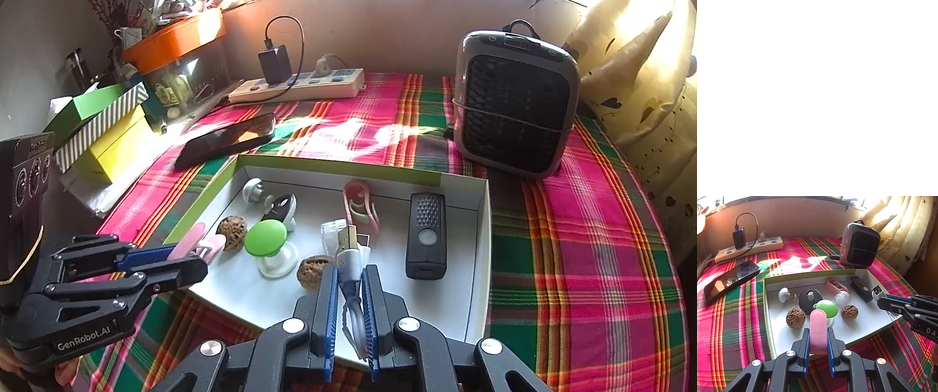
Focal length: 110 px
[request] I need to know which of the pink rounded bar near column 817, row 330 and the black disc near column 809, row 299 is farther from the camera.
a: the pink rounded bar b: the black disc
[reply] b
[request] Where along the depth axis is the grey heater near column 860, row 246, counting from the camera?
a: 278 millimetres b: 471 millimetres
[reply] a
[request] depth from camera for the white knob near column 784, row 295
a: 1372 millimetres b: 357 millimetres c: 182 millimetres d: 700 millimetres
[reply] c
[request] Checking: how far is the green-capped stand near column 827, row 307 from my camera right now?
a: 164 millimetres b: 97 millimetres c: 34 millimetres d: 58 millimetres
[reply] a
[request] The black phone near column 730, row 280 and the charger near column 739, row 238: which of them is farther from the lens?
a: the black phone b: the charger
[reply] b
